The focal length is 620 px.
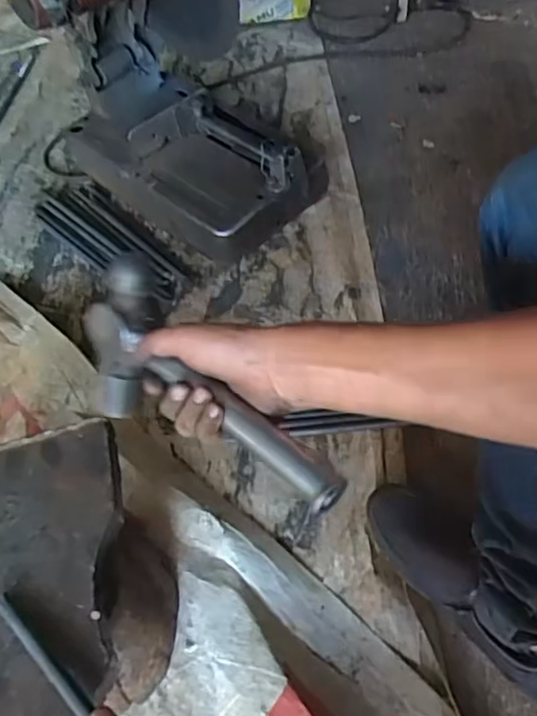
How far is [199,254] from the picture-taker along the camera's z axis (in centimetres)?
104.1

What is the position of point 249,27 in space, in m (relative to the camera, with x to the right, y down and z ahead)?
(-0.045, -0.795, 1.469)

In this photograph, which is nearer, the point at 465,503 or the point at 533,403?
the point at 533,403

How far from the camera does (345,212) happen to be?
1.058 metres

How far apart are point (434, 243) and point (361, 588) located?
1.840ft

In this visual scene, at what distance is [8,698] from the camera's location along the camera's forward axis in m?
0.473

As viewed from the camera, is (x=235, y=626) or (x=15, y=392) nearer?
(x=235, y=626)

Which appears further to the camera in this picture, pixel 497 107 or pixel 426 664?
pixel 497 107

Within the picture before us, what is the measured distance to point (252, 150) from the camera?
1.050 meters

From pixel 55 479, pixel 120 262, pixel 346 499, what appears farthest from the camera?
pixel 346 499

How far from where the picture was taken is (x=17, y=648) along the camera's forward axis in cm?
48.7

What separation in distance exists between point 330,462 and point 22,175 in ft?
2.722

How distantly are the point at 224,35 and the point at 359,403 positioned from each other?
92.5cm

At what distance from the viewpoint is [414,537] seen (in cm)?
68.0

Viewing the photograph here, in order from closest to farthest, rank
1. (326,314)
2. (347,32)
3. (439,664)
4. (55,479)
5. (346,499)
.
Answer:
1. (55,479)
2. (439,664)
3. (346,499)
4. (326,314)
5. (347,32)

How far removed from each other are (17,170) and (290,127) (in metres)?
0.535

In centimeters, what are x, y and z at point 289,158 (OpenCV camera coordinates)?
(3.4, -31.4, 96.3)

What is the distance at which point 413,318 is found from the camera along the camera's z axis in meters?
0.928

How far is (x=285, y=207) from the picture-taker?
1.032 metres

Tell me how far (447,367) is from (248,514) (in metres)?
0.445

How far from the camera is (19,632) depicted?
489 mm

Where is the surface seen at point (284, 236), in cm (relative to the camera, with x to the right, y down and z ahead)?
(2.8, -20.8, 105.4)

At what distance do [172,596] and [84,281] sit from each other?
0.556 meters
